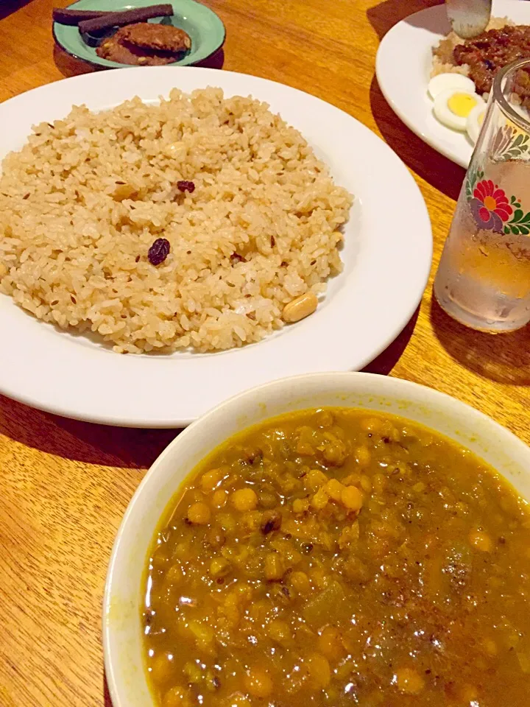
I'm curious how long the fried food piece at (133, 54) is.
(A) 6.6 centimetres
(B) 12.2 centimetres
=> A
Does the boiled egg half at (456, 107) surpass 2 centimetres in width?
(A) No
(B) Yes
=> B
